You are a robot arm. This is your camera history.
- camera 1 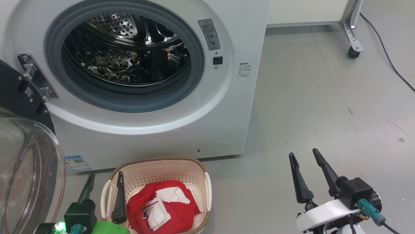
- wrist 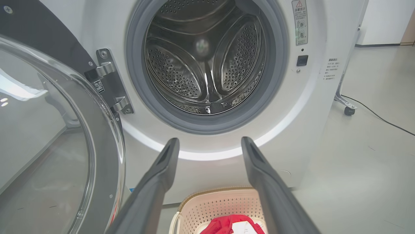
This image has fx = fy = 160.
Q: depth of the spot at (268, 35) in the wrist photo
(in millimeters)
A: 317
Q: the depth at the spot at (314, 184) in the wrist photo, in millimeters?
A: 585
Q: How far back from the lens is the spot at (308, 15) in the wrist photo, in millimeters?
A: 284
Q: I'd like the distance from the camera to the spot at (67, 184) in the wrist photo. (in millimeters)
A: 198
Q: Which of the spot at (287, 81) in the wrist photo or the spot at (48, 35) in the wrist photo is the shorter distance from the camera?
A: spot at (48, 35) in the wrist photo
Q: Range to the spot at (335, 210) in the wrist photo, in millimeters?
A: 502
